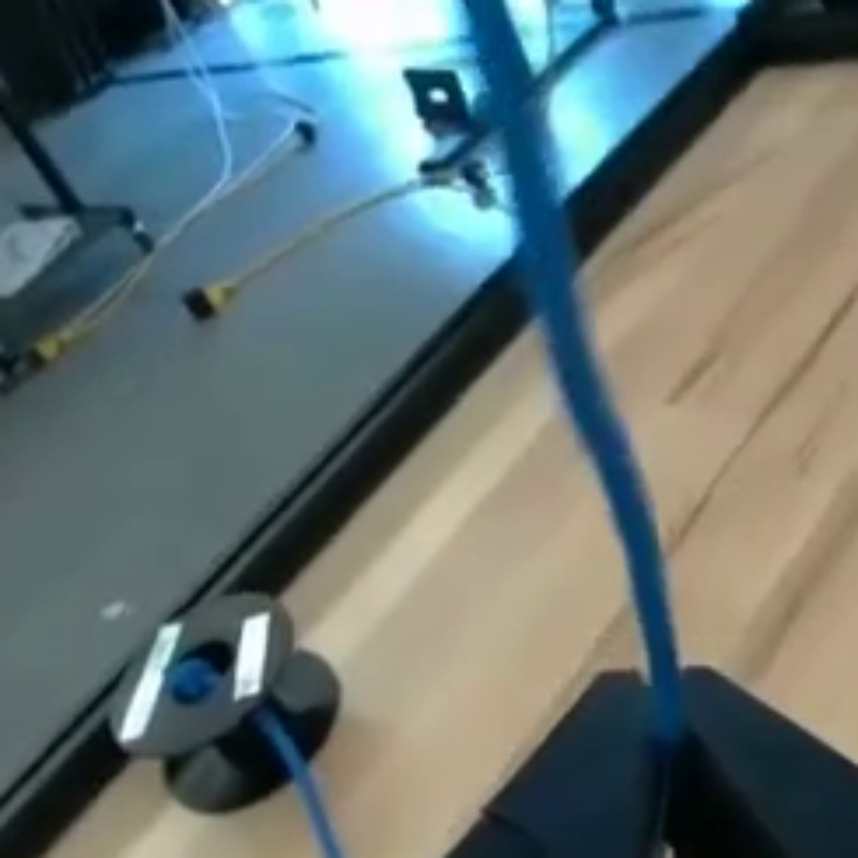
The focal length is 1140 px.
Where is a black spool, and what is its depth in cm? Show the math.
Position in the image: (204, 733)
Endpoints: (165, 764), (291, 637)
Size in pixels = sqrt((291 - 165)**2 + (764 - 637)**2) = 179 px
True size ~ 5.5 cm
Distance = focal length * true size / size in pixels = 1140 * 5.5 / 179 = 35.0 cm
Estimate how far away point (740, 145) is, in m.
0.565
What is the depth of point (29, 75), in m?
4.125
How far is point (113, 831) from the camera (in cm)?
38.3
